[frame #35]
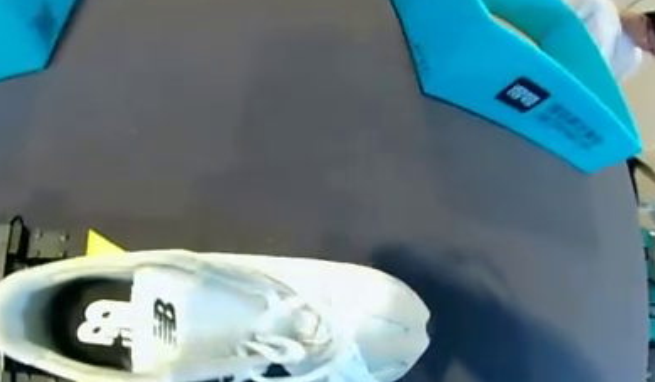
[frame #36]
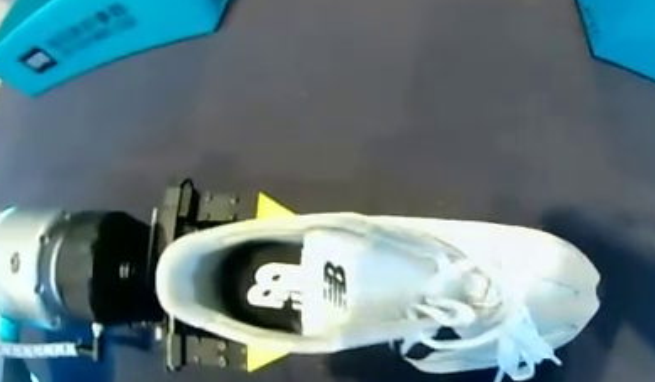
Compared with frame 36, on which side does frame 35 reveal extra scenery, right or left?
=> right
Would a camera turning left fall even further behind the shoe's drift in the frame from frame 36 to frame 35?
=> no
